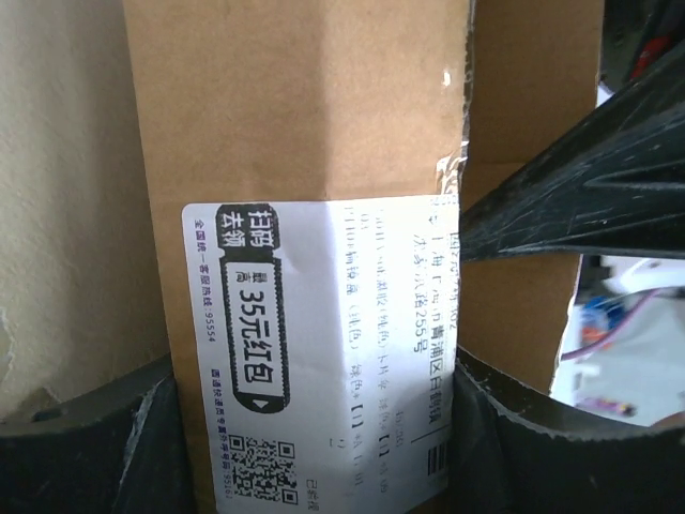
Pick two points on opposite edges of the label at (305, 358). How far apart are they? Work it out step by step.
Physical span ≈ 5.7 cm
Endpoints: (199, 362), (455, 353)
Span in the image = sqrt((455 - 199)^2 + (362 - 353)^2) = 256 px
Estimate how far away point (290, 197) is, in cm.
7.8
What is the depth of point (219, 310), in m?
0.09
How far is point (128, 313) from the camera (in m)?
0.13
